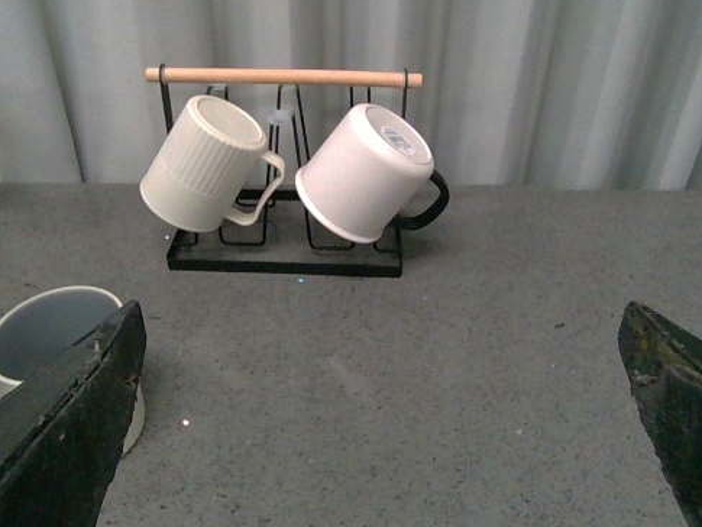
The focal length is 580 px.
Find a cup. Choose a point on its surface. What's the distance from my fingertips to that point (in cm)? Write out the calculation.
Where the fingertips would meet: pixel (369, 316), depth ≈ 10.0 cm
Cup: pixel (212, 151), depth ≈ 46.8 cm
Ahead = object depth − fingertip depth = 46.8 − 10.0 = 36.8 cm
Right of the fingertips ≈ -9.9 cm
Down from the fingertips ≈ -5.1 cm
Distance = √(ahead² + right² + down²) = √(36.8² + (-9.9)² + (-5.1)²) = 38.4 cm
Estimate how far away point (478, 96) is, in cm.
66.8
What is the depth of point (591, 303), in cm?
51.8
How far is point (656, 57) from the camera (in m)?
0.647
